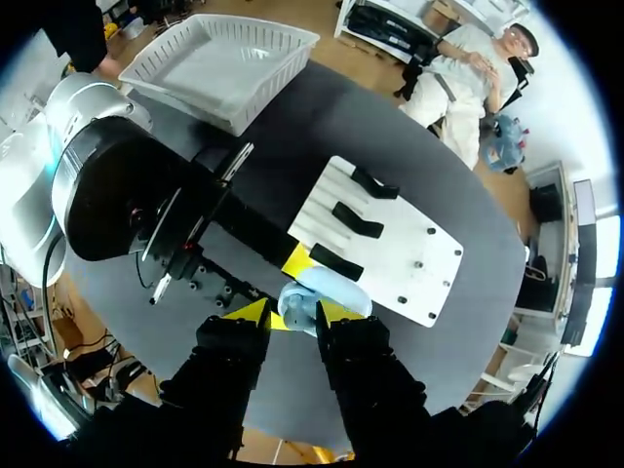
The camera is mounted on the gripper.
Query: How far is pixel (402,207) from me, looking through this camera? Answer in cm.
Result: about 29.3 centimeters
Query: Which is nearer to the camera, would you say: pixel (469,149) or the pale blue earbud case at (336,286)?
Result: the pale blue earbud case at (336,286)
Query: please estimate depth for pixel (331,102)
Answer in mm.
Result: about 310 millimeters
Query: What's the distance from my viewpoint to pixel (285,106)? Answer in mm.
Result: about 301 millimeters
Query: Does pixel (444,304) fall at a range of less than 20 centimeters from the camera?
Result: nope
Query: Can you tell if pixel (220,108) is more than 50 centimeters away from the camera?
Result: nope
